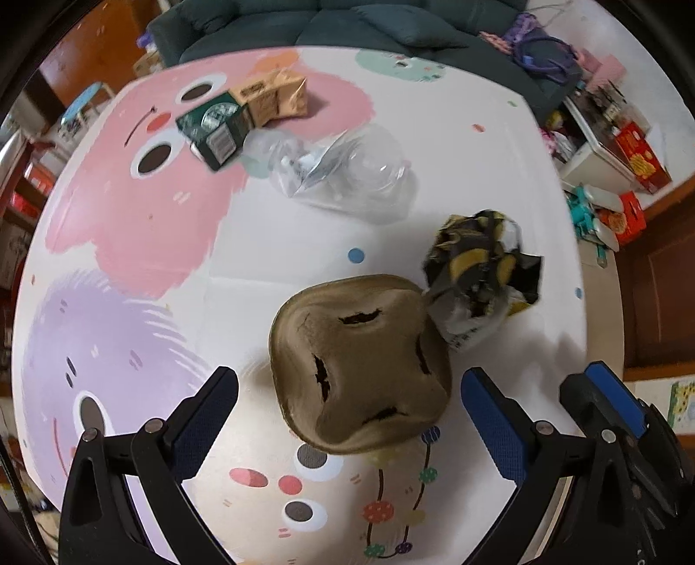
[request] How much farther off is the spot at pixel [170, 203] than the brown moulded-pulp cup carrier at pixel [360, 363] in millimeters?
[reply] ~62 millimeters
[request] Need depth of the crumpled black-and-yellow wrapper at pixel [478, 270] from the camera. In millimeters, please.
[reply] ~109 millimeters
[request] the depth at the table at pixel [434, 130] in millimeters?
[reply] ~202 millimeters
